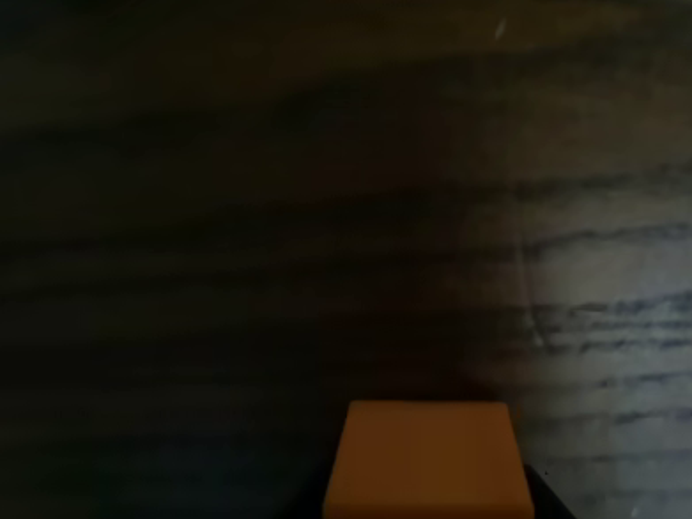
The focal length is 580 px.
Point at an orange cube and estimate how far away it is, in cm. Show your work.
Position in the image: (429, 507)
Edges: (326, 501), (530, 501)
Size in pixels = 530 - 326 = 204 px
Actual size ≈ 2.6 cm
Distance = focal length × actual size / size in pixels = 580 × 2.6 / 204 = 7.4 cm
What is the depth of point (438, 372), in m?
0.093
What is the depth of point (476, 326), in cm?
9.1
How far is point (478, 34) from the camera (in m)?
0.079
